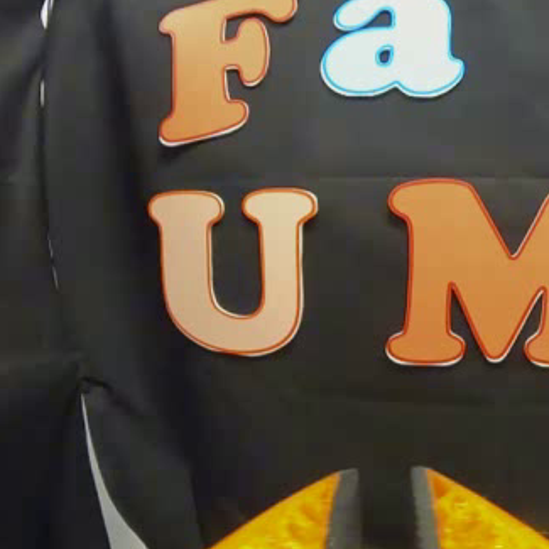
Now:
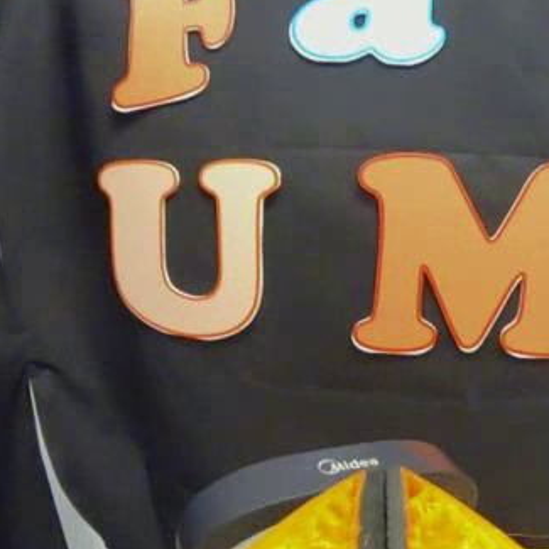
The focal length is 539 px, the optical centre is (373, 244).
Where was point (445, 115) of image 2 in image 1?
[466, 142]
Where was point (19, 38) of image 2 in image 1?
[67, 74]
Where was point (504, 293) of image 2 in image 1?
[527, 306]
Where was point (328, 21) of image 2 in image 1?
[356, 57]
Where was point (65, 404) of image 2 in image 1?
[114, 418]
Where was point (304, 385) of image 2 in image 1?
[342, 397]
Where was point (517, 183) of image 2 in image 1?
[536, 202]
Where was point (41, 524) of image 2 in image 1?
[88, 533]
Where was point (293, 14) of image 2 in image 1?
[323, 51]
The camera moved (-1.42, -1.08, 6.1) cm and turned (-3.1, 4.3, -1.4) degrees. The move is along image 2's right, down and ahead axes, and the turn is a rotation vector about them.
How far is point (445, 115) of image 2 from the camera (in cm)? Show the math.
Match in image 1: (466, 142)
Lens distortion: too large to triangulate
Estimated depth ≈ 73.8 cm
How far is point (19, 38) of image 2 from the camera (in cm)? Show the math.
Match in image 1: (67, 74)
Lens distortion: too large to triangulate
Estimated depth ≈ 79.1 cm
